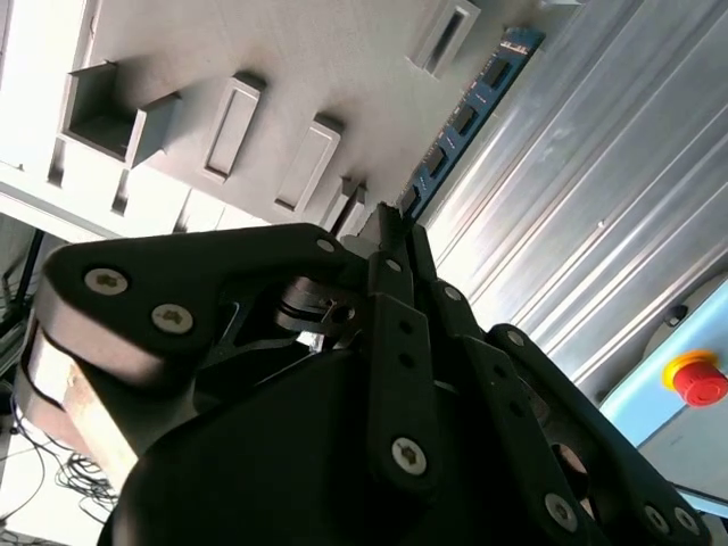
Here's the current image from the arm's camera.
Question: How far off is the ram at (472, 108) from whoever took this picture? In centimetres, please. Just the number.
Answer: 15.6

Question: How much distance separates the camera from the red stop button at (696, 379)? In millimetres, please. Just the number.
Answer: 282

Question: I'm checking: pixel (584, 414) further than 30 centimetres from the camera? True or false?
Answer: false

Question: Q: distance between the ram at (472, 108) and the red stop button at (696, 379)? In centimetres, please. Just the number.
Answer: 24.9

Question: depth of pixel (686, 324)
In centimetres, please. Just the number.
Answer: 28.8

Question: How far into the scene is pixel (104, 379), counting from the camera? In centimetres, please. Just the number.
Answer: 7.2

